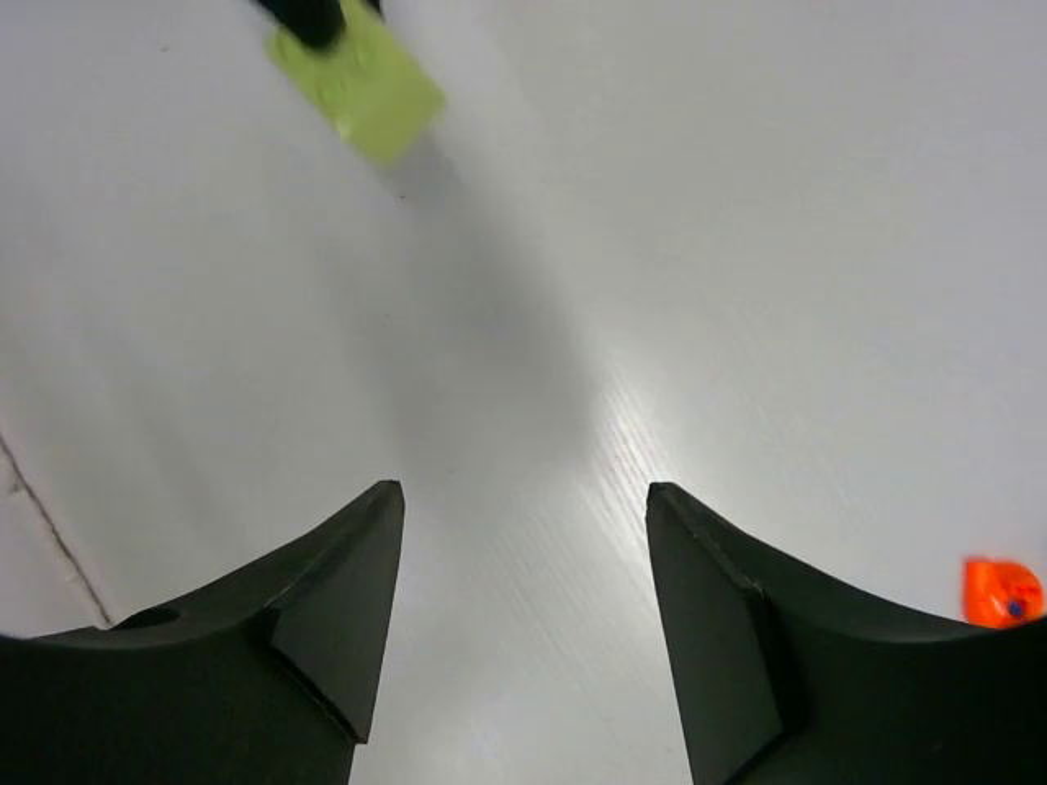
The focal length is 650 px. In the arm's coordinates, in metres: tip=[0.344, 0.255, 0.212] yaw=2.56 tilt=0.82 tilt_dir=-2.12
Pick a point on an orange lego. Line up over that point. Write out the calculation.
Orange lego: pixel (1002, 589)
Where the gripper would land: (541, 422)
Gap right in the image ≈ 0.268 m
Gap up in the image ≈ -0.098 m
Image right, in the arm's axes = (cos(yaw), sin(yaw)) = (cos(2.56), sin(2.56)) = (-0.836, 0.549)
Image up, in the arm's axes = (-sin(yaw), cos(yaw)) = (-0.549, -0.836)
Move = gap right × image right + gap up × image up = 0.268 × (-0.836, 0.549) + (-0.098) × (-0.549, -0.836) = (-0.170, 0.229) m
Goal = tip + move = (0.344, 0.255) + (-0.170, 0.229) = (0.174, 0.484) m
Distance to move = √((-0.170)² + 0.229²) = 0.285 m
Lined up already (within 0.02 m)? 0.285 ≥ 0.02, so no
